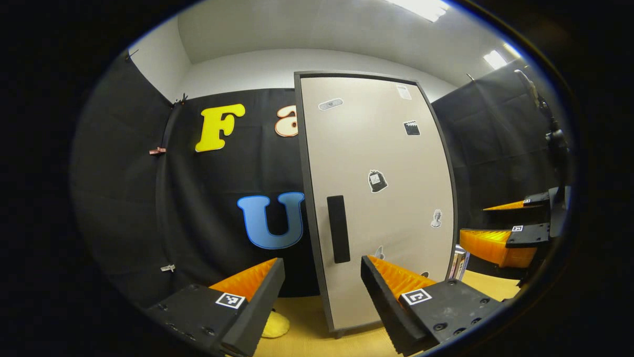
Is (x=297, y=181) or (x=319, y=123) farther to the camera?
(x=297, y=181)

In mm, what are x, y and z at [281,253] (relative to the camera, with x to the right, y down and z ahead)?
(-172, 416, 733)

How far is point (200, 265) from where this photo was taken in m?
0.64

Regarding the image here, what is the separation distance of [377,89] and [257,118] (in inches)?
27.21

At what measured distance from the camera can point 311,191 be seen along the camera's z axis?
33.8cm

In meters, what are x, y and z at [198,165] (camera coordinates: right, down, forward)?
(-0.621, -0.075, 0.725)

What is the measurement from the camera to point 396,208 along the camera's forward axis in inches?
13.20

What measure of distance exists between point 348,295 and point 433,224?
28.6cm

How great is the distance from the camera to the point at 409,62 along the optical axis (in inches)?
52.94

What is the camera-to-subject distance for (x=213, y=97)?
81.2cm

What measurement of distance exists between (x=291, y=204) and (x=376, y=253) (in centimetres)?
53.1

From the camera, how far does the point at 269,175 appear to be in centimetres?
79.8

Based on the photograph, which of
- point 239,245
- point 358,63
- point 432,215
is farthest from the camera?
point 358,63

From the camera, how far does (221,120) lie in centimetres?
79.7

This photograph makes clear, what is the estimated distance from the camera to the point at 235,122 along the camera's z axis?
81.2 cm

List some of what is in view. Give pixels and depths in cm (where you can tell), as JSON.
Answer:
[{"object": "wooden tabletop", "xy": [319, 345]}, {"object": "cabinet", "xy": [382, 198], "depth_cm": 33.8}]

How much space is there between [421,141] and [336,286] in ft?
1.46

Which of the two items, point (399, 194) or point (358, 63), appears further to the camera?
point (358, 63)
